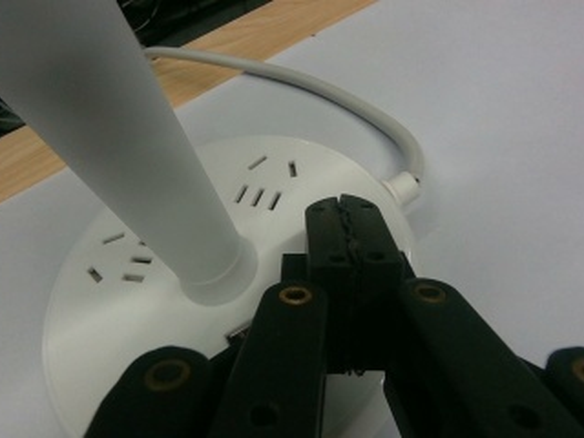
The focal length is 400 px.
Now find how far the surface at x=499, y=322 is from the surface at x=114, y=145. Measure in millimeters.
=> ~120 mm
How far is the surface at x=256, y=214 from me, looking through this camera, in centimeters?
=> ~12.9 cm
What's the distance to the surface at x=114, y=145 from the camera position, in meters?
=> ~0.069 m
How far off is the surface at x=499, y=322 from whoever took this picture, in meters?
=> ~0.124 m
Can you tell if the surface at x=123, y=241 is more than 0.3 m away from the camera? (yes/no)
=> no
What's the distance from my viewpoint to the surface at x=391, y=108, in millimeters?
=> ~186 mm
